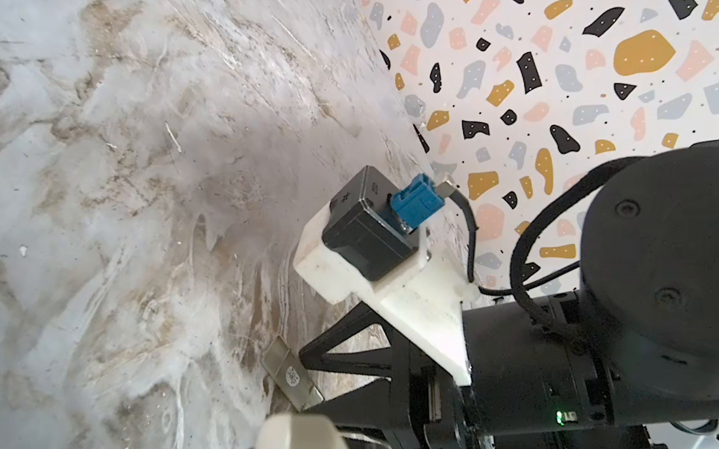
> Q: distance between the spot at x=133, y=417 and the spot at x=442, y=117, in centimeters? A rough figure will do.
65 centimetres
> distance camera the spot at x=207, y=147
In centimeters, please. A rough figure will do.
27 centimetres
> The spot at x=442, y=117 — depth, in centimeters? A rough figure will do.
73 centimetres
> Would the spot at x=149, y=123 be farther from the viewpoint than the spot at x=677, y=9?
Nope
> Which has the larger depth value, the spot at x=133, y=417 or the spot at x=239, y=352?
The spot at x=239, y=352
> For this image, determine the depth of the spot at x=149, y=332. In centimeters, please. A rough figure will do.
19 centimetres
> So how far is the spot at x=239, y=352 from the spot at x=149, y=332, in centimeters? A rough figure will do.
6 centimetres
